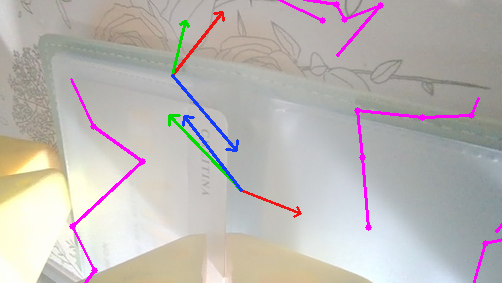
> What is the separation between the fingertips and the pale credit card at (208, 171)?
Something like 23 mm.
